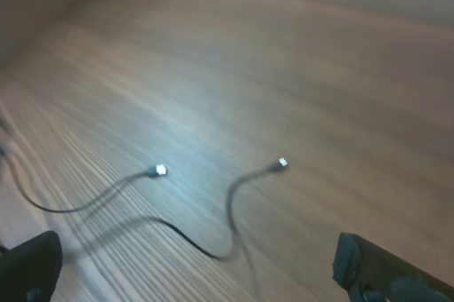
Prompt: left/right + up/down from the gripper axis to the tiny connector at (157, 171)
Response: left by 77 millimeters / down by 170 millimeters

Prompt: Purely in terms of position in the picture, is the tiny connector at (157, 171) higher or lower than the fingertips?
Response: higher

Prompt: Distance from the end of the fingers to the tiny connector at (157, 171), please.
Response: 385 millimeters

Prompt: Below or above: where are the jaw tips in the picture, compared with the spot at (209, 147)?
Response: below

